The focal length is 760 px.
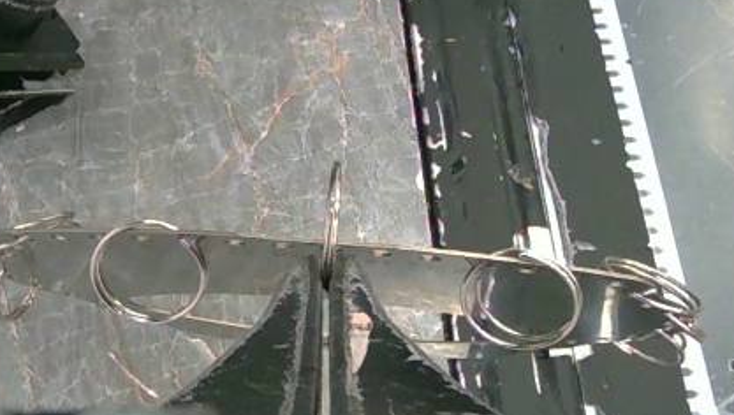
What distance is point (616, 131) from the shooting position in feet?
1.436

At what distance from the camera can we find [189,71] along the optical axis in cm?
43.9

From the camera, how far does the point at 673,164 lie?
1.429 feet

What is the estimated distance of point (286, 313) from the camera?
0.113 meters

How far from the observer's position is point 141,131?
42.4 cm

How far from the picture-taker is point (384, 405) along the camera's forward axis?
0.266 ft

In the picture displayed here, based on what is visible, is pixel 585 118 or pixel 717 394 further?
pixel 585 118

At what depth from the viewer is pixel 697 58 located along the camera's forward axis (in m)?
0.460

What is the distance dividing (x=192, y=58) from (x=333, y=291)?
1.129 ft

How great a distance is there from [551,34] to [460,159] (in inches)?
3.97

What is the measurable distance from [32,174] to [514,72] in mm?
281

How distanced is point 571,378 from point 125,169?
261 mm

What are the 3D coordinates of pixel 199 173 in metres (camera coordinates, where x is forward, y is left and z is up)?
(0.419, 0.093, 0.019)

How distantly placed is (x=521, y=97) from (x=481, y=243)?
0.304 ft

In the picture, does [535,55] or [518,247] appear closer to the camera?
[518,247]

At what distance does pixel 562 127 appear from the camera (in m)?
0.438

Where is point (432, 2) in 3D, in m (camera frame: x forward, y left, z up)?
(0.464, -0.040, 0.126)

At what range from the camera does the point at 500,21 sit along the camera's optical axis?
461 millimetres

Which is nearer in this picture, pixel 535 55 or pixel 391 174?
pixel 391 174

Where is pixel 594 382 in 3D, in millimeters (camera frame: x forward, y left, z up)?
(391, -114, -88)

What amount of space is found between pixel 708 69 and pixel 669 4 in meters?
0.048
